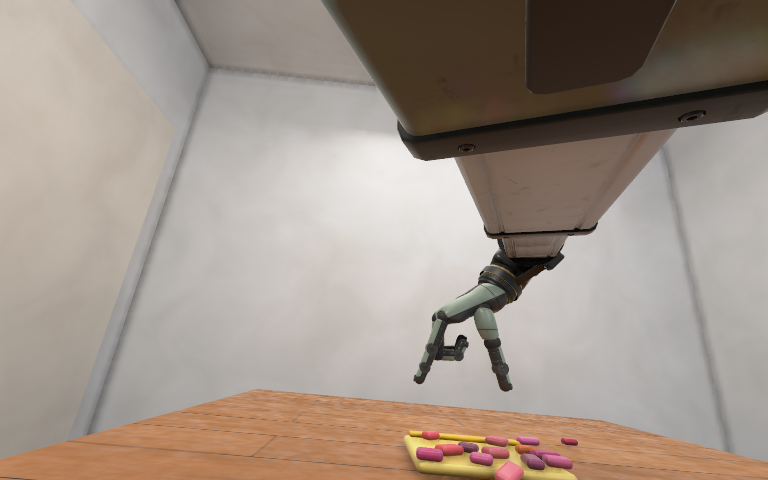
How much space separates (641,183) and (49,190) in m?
2.85

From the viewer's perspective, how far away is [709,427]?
5.351ft

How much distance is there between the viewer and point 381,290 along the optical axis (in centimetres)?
175.9

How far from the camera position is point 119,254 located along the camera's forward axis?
1534 mm

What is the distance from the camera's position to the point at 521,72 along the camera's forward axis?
2.93 inches

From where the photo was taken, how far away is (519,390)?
1637mm

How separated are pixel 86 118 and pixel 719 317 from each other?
2.95 m

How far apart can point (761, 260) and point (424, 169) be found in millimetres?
1621

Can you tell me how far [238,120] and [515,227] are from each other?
7.088 feet

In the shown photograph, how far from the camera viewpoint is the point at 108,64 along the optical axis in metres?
1.37

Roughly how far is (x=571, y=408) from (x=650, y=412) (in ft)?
1.27

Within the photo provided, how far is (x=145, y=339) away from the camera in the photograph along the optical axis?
1618 millimetres

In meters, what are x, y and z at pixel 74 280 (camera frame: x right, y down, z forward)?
(-1.190, 0.156, 1.315)

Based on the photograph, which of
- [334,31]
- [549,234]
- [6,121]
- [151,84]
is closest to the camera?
[549,234]

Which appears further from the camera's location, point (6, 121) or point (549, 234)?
point (6, 121)

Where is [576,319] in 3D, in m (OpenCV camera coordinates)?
(0.994, 0.410, 1.767)

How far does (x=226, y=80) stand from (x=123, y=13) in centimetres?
70.6

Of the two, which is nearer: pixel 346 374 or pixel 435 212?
pixel 346 374

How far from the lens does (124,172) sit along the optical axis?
1514 millimetres

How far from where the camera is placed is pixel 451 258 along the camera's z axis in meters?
1.84

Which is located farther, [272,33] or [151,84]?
[272,33]

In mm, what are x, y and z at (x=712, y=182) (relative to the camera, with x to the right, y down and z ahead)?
(1741, -305, 1813)

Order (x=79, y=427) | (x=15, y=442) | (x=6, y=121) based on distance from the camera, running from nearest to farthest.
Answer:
(x=6, y=121) < (x=15, y=442) < (x=79, y=427)
